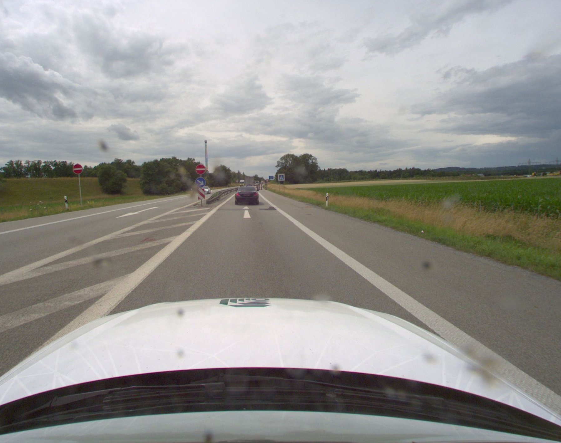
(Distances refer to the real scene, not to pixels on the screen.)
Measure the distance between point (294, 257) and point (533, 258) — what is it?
4293mm

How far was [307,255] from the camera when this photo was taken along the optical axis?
6.84m

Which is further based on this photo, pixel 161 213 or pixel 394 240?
pixel 161 213

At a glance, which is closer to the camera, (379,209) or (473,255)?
(473,255)

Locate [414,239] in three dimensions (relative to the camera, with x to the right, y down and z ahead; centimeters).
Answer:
(354, 44, 899)

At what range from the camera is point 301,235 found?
9.47 metres

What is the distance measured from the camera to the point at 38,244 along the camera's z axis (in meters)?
7.46

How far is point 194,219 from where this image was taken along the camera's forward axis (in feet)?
43.2

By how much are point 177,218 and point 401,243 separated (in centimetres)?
940

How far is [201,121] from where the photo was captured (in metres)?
21.0

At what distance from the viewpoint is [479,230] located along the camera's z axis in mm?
12602

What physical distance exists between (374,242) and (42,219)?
14.4m

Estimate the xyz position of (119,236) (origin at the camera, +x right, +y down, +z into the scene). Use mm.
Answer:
(-4909, 461, 8767)

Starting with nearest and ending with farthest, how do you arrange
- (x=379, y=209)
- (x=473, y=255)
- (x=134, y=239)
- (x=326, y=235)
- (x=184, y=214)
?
(x=473, y=255)
(x=134, y=239)
(x=326, y=235)
(x=184, y=214)
(x=379, y=209)

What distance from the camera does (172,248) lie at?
7214 millimetres

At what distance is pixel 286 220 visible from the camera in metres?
13.3

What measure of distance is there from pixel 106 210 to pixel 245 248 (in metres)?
14.9

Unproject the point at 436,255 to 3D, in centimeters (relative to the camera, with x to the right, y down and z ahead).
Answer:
(317, 66, 699)

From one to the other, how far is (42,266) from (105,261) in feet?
3.68

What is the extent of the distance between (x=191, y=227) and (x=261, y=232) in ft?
9.03

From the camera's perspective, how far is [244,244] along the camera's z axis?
25.6ft

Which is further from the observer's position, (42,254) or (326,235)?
(326,235)

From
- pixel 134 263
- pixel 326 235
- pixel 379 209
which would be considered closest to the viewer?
pixel 134 263
